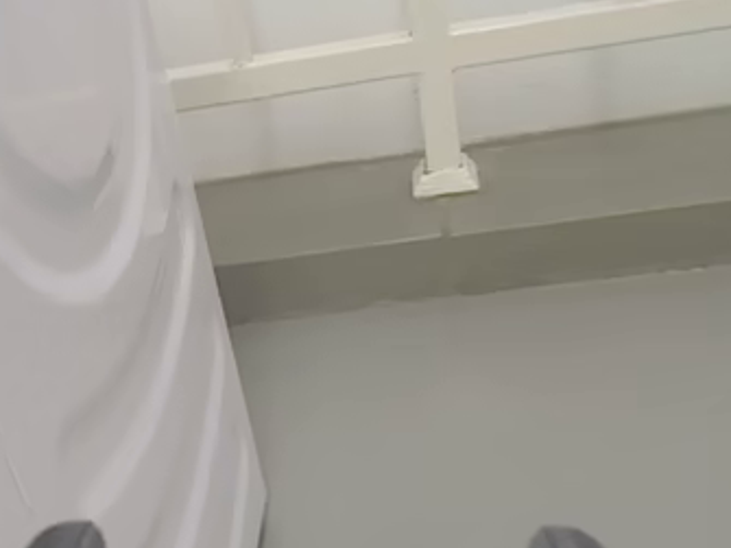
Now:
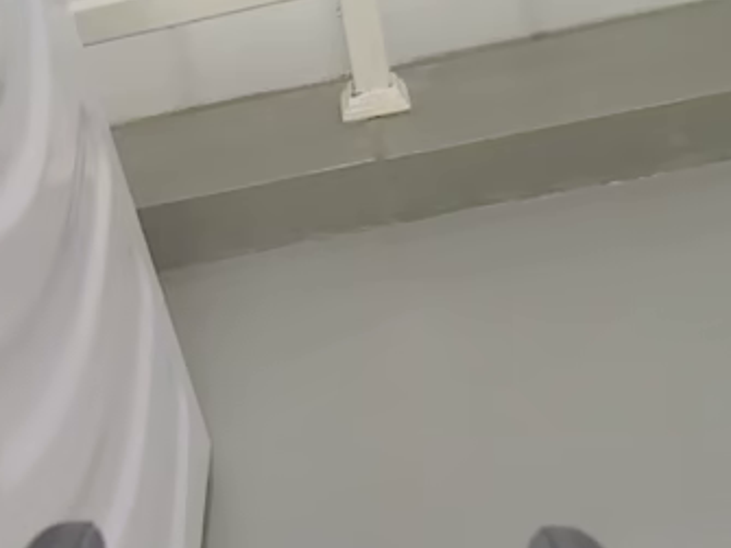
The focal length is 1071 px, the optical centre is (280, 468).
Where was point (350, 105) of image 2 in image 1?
[421, 182]
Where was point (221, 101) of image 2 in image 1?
[299, 169]
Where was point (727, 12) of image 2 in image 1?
out of view
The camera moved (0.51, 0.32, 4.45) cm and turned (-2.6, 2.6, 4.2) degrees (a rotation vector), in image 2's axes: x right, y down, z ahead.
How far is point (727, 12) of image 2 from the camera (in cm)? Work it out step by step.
Match in image 1: out of view, so can't triangulate
Depth by eye ≈ 116.2 cm
